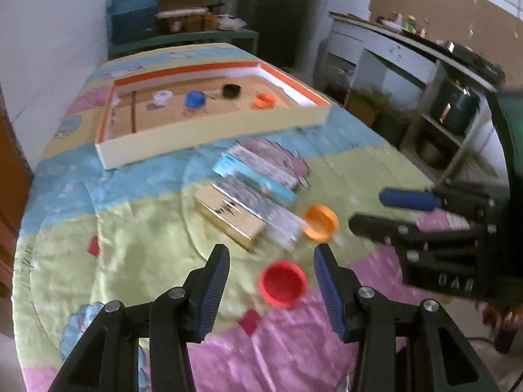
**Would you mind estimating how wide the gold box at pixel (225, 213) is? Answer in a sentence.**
The estimated width of the gold box at pixel (225, 213) is 23 millimeters.

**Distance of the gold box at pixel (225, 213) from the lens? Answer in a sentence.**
Relative to the camera, the gold box at pixel (225, 213) sits at a depth of 161 millimeters.

